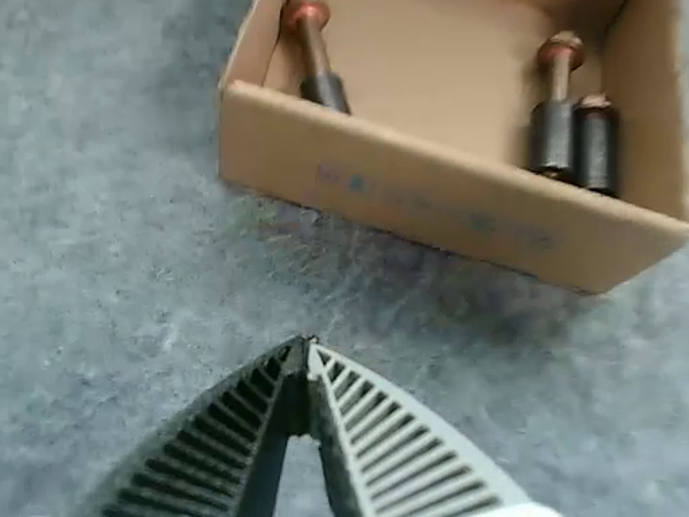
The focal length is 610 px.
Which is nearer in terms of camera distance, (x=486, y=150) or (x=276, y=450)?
(x=276, y=450)

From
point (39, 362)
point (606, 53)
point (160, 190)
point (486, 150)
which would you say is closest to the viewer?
point (39, 362)

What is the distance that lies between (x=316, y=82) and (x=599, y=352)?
143 millimetres

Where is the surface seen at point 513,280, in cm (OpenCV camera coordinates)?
(6.3, 0.8, 22.5)

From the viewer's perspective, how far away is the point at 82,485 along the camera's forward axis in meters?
0.170

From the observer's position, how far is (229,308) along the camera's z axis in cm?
20.0

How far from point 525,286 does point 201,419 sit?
0.155 m

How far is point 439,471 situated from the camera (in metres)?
0.090

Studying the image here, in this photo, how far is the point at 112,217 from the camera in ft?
0.682

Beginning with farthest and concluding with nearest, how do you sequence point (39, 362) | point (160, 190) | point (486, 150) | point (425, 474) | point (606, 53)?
1. point (606, 53)
2. point (486, 150)
3. point (160, 190)
4. point (39, 362)
5. point (425, 474)

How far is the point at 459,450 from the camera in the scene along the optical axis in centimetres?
9.4

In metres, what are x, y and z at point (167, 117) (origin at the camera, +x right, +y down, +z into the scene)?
(-0.067, -0.053, 0.230)

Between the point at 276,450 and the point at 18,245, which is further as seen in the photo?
the point at 18,245

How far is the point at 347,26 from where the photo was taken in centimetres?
26.3

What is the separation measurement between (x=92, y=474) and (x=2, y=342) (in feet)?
0.161

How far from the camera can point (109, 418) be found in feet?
0.586

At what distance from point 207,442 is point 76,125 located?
167mm

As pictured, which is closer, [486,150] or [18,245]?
[18,245]

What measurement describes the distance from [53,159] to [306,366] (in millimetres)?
142

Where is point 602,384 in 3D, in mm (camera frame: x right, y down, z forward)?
(90, 44, 212)

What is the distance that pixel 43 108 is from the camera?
0.223m

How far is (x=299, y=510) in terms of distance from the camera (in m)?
0.176
